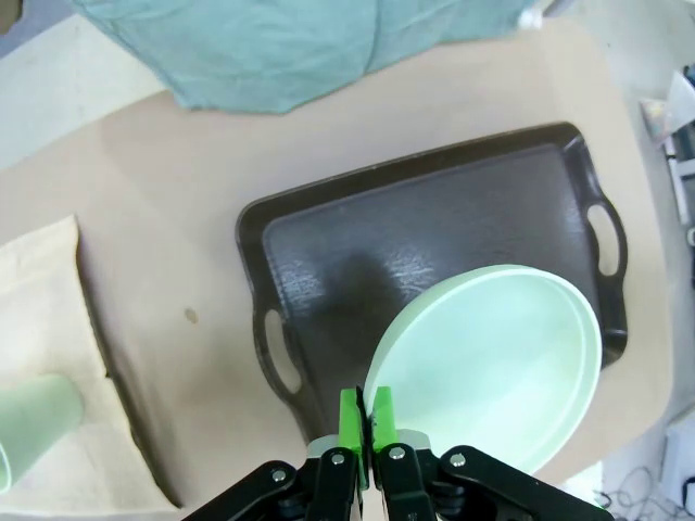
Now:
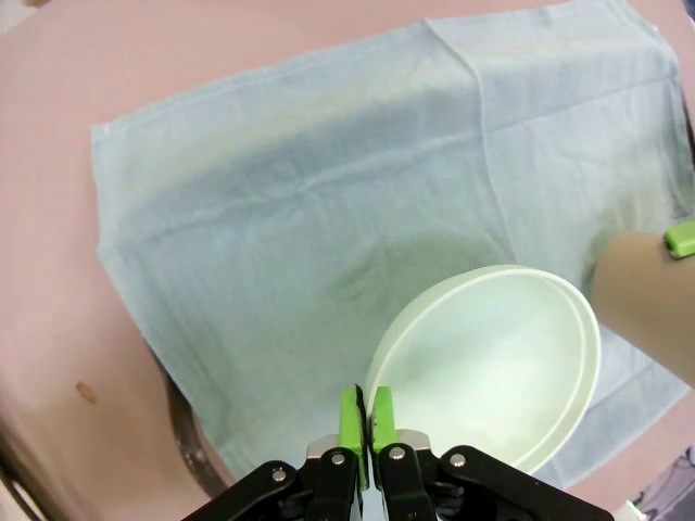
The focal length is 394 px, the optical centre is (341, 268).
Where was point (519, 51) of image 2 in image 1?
[442, 133]
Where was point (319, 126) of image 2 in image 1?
[321, 177]
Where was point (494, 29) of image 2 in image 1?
[427, 120]
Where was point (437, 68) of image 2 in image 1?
[387, 147]
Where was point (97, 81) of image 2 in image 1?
[208, 143]
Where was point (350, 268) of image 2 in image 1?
[334, 250]
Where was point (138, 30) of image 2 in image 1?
[231, 119]
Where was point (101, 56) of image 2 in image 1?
[211, 130]
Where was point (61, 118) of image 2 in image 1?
[187, 159]
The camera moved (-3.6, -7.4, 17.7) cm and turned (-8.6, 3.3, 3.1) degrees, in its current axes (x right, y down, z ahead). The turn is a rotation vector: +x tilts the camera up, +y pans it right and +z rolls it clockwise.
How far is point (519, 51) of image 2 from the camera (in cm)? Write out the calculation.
Same point in image 1: (442, 133)
Lens distortion: too large to triangulate
Depth ≈ 20.7 cm
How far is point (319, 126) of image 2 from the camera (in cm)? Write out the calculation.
Same point in image 1: (321, 177)
Lens distortion: small
With the camera's turn undone = (321, 177) rotated by (8.6, -3.3, -3.1) degrees = (290, 113)
Disparity in x = 290 − 319 = -29 px
Pixels from centre = 290 − 341 = -51 px
Depth = (focal length × move right − pixels from centre × move ahead) / disparity = (394 × (-3.6) − (-51) × 17.7) / (-29) = (-1418.4 − (-902.7)) / (-29) = -515.7 / (-29) = 17.8 cm
